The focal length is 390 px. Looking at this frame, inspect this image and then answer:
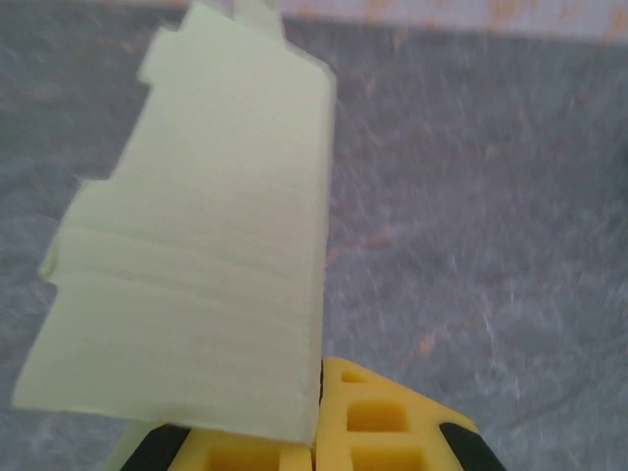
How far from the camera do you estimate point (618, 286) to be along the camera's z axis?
36.7 cm

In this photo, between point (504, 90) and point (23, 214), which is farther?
point (504, 90)

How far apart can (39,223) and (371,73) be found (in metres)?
0.344

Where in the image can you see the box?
(197, 245)

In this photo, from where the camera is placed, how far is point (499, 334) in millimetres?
341

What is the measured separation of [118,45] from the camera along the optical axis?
37.9cm

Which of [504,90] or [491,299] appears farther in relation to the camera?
[504,90]

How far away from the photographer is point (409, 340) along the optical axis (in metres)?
0.331

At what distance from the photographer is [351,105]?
390mm

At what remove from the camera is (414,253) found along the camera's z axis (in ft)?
1.159

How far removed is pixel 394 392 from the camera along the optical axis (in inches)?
2.86

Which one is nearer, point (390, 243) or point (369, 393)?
point (369, 393)

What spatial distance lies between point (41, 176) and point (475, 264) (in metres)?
0.397

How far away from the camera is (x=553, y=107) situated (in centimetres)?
41.8

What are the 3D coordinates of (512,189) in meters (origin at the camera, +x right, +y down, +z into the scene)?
(0.203, -0.047, 0.383)

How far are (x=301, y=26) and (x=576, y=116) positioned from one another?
315mm

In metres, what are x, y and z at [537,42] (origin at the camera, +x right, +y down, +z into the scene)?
(0.264, -0.224, 0.442)

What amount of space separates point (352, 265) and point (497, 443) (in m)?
0.189
